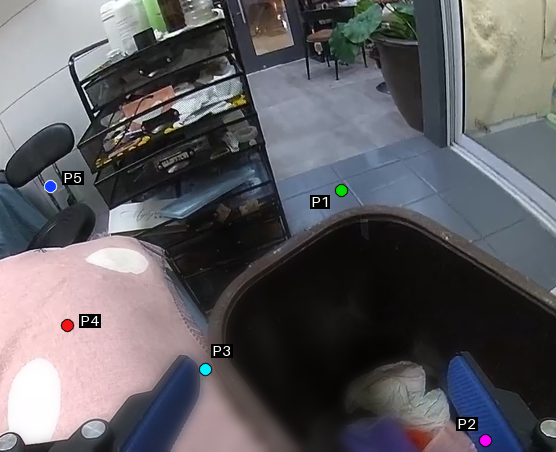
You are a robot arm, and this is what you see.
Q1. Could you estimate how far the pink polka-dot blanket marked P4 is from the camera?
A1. 21.5 cm

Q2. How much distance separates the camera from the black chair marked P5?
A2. 110.6 cm

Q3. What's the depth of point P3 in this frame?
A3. 23.0 cm

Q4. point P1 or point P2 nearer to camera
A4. Point P2

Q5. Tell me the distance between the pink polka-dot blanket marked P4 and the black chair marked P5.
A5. 115.9 cm

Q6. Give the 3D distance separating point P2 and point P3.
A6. 20.1 cm

